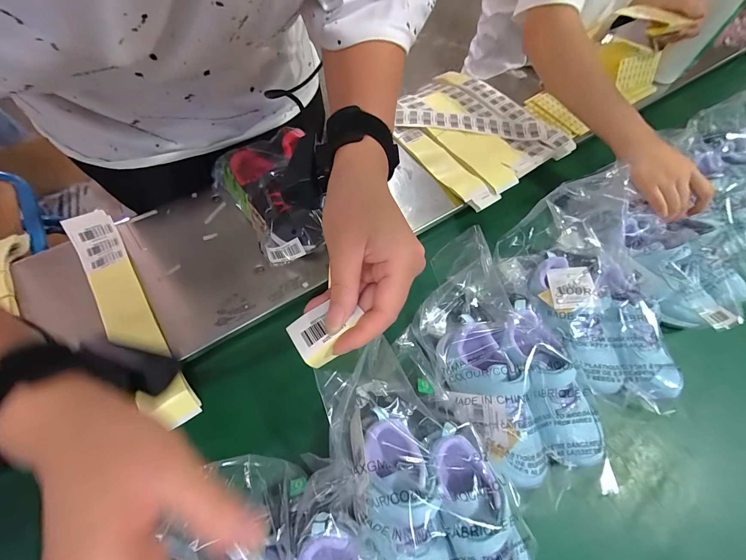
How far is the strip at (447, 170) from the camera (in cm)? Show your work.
Edges: (397, 128), (490, 205)
Actual span ≈ 20.7 cm
Span in the image = √((490 − 397)² + (205 − 128)²) = 121 px
Focal length ≈ 330 px
Distance from the camera = focal length × actual span ÷ span in the image = 330 × 20.7 ÷ 121 = 56.5 cm
